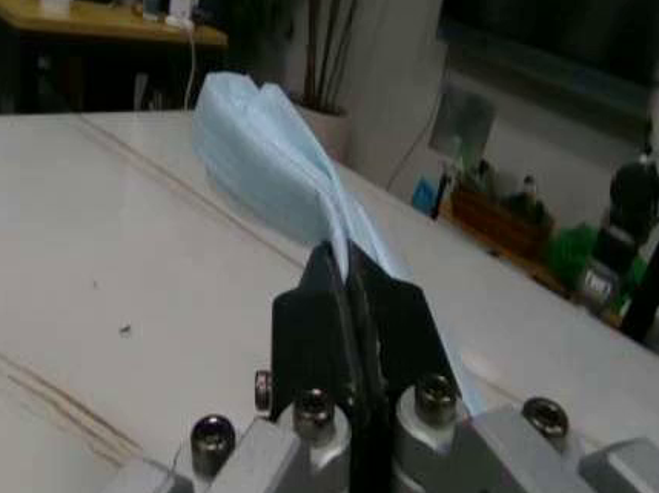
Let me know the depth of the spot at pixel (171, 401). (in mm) 371 mm
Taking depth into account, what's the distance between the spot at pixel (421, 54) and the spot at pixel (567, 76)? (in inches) 27.4 in
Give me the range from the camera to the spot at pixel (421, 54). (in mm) 2470 mm
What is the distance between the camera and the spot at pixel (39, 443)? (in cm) 30.8 cm
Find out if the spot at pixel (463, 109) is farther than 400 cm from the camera no
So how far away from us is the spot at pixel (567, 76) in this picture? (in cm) 199.4 cm
